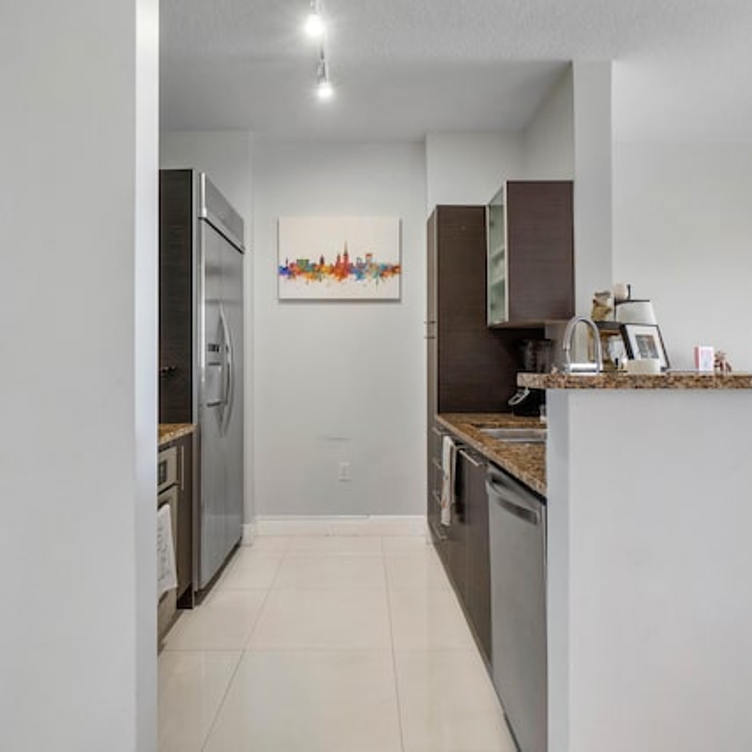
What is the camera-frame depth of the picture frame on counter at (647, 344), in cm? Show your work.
Edge pixels: (621, 325), (669, 368)
Physical size parallel to the image plane ~ 33.8 cm
Size in the image = sqrt((669 - 621)**2 + (368 - 325)**2) = 64 px
Focal length ~ 600 px
Distance from the camera = focal length * physical size / size in the image = 600 * 33.8 / 64 = 316.9 cm
